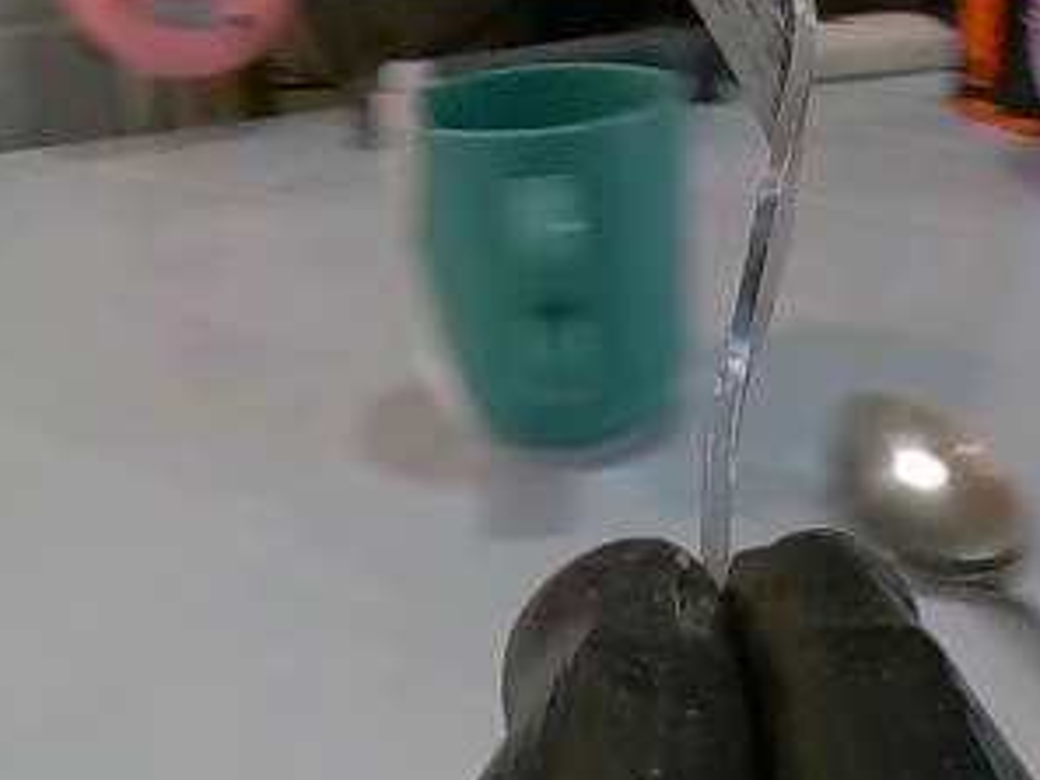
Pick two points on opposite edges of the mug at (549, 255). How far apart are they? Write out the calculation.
Real span: about 6.9 cm
Endpoints: (418, 255), (684, 255)
Span in the image = 684 - 418 = 266 px
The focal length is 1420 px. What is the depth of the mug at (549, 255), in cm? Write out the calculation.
Distance from the camera = focal length * real span / span in the image = 1420 * 6.9 / 266 = 36.8 cm
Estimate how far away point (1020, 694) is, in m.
0.284
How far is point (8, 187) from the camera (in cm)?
74.3
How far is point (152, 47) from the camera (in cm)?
74.1
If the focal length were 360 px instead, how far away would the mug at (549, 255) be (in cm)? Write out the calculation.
Distance from the camera = focal length * real span / span in the image = 360 * 6.9 / 266 = 9.3 cm
